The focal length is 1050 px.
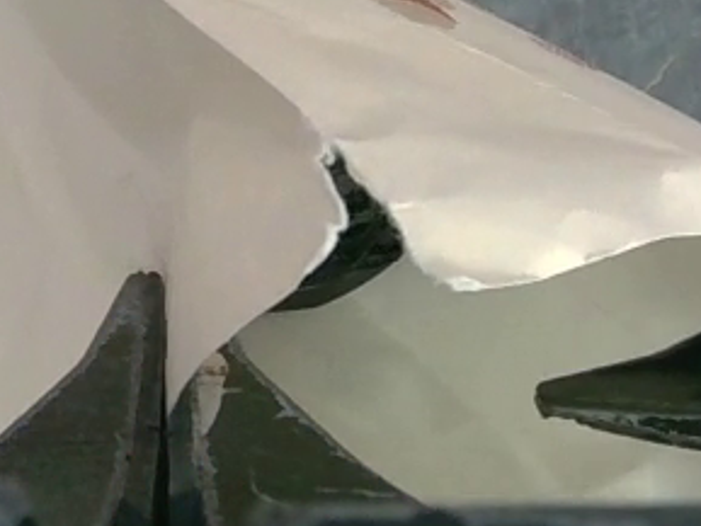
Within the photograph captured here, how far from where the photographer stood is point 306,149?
0.114 meters

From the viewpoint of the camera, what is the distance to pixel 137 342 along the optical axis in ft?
0.365

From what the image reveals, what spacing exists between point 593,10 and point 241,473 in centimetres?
53.5

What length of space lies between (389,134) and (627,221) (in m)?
0.030

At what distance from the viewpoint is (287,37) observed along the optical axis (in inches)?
5.10

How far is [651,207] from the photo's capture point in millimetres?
129

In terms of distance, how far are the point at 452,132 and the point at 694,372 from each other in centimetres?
14.5

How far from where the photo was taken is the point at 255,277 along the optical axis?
0.116m

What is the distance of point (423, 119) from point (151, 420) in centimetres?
4.9

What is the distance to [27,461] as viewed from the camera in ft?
0.267

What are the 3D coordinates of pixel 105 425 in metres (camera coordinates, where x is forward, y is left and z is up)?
(0.090, 0.021, -0.014)

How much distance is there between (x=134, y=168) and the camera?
135 millimetres

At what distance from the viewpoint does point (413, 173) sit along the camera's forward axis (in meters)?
0.115

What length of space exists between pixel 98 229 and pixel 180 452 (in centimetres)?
6.0

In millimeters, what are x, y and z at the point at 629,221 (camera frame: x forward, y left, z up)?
(127, -31, 5)

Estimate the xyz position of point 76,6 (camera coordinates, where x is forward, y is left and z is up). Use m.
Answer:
(0.140, 0.038, 0.036)

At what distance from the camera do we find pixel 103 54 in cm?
13.7
